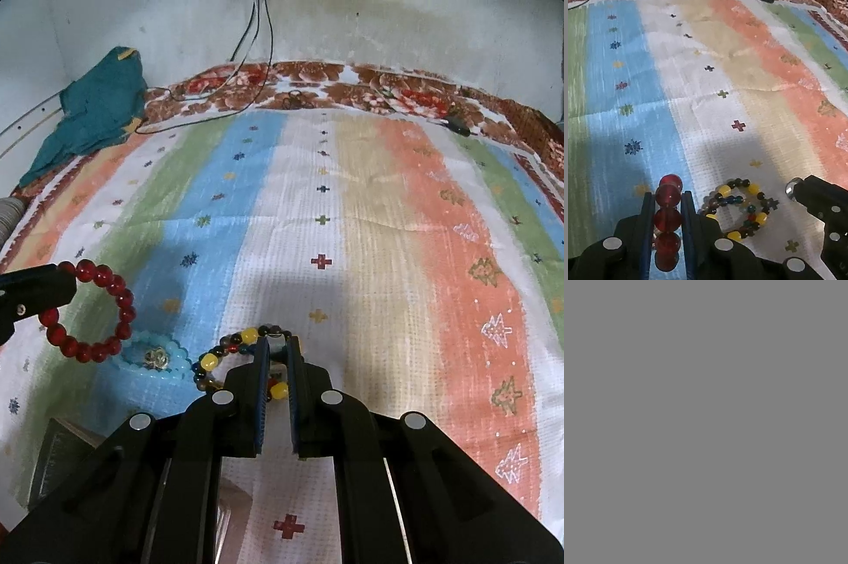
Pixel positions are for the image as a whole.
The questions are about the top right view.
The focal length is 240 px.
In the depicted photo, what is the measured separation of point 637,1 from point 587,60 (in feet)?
0.920

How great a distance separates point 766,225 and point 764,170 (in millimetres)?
72

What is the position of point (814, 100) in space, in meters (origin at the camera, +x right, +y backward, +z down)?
(0.198, -0.401, -0.072)

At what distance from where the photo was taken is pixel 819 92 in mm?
423

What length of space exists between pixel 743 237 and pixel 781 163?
0.116m

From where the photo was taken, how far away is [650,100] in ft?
1.073

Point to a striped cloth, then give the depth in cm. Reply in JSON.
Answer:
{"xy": [701, 89], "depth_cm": 35.5}

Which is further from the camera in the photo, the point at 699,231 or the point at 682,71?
the point at 682,71

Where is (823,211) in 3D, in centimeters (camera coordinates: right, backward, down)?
(8.5, -15.1, 5.0)

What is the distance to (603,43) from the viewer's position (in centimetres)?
39.1

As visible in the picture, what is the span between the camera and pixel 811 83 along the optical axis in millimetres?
433

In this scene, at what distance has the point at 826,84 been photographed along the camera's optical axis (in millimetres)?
451

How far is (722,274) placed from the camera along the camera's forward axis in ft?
0.223

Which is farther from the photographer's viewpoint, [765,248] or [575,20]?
[575,20]

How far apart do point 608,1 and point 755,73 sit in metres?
0.432

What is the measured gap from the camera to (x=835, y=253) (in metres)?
0.107

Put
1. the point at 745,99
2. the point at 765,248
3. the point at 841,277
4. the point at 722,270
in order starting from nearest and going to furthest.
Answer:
the point at 722,270, the point at 841,277, the point at 765,248, the point at 745,99

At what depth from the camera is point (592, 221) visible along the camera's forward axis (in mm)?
214
